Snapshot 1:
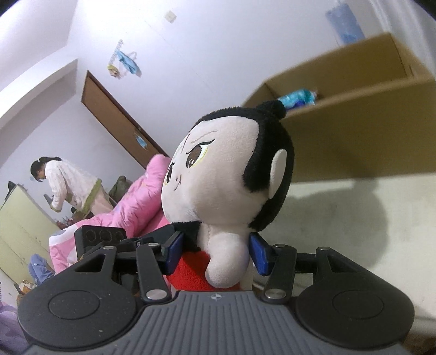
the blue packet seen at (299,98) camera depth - 0.41 m
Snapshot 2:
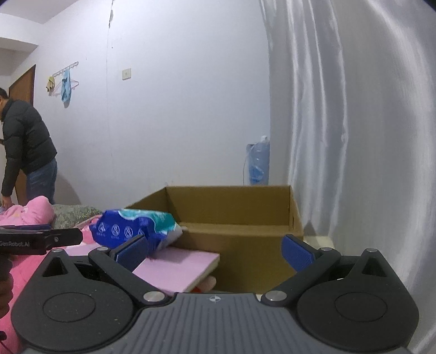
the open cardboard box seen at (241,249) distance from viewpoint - 0.26 m
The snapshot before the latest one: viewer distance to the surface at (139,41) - 1.39 m
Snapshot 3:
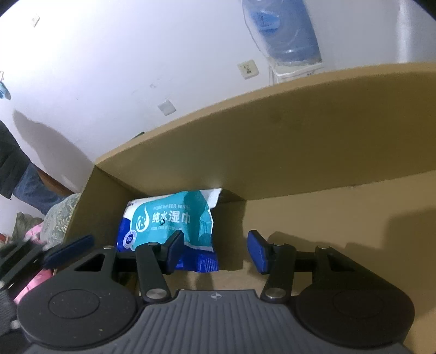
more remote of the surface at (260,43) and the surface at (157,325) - the surface at (260,43)
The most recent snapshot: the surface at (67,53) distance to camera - 0.71 m
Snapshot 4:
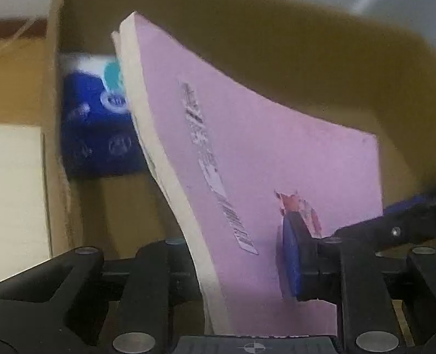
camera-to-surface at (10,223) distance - 0.23 m
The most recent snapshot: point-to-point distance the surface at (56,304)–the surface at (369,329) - 0.06 m
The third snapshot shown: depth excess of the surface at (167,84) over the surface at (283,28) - 0.38 m
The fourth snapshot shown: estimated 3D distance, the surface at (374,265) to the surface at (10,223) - 0.21 m
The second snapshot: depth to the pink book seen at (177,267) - 0.23 m
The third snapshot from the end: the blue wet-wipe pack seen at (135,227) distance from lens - 0.24 m
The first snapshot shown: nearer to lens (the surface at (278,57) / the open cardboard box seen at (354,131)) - the open cardboard box seen at (354,131)
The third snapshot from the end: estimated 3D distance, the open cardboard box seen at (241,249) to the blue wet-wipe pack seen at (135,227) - 0.14 m
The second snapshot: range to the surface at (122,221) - 0.25 m
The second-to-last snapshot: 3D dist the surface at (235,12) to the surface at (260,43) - 0.17 m
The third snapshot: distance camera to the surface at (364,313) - 0.04 m
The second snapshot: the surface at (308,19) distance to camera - 0.44 m
